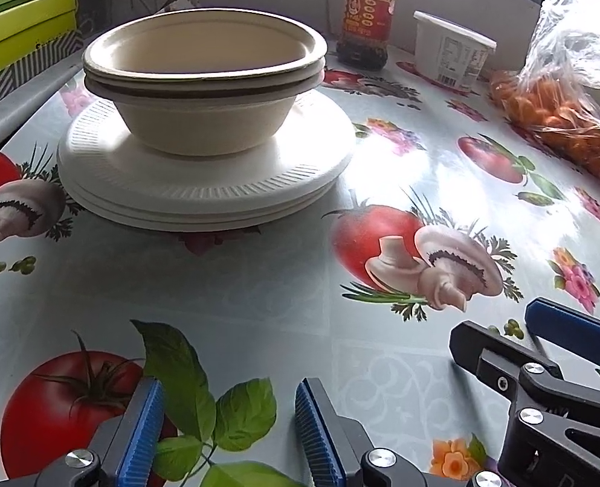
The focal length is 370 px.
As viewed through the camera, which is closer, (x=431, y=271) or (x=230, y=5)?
(x=431, y=271)

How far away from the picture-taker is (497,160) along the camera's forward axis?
0.307 meters

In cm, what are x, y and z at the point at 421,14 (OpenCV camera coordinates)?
(17.6, -30.7, 41.0)

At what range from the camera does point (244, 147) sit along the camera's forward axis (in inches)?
7.64

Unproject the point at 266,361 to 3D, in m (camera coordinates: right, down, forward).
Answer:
(-0.012, 0.044, 0.134)

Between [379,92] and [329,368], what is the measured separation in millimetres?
316

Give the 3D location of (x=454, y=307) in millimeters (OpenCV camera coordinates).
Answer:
(77, 29, 170)

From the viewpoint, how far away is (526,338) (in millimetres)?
164

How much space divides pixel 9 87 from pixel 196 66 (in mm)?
281

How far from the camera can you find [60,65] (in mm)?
381

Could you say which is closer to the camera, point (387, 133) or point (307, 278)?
point (307, 278)

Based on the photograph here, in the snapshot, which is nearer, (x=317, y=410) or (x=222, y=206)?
(x=317, y=410)

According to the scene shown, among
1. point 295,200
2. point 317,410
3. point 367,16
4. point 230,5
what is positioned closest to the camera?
point 317,410

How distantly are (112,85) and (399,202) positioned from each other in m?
0.169

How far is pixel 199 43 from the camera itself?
0.223m

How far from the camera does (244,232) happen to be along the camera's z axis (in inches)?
7.15

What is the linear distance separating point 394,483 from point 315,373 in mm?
70

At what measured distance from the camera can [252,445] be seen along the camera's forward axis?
11.0 centimetres

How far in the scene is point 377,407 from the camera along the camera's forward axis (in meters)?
0.128

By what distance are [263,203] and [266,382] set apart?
7.7 centimetres

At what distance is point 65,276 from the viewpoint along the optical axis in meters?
0.145

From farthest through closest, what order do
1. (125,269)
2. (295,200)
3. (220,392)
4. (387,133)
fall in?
(387,133) → (295,200) → (125,269) → (220,392)

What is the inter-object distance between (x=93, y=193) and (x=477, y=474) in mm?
183
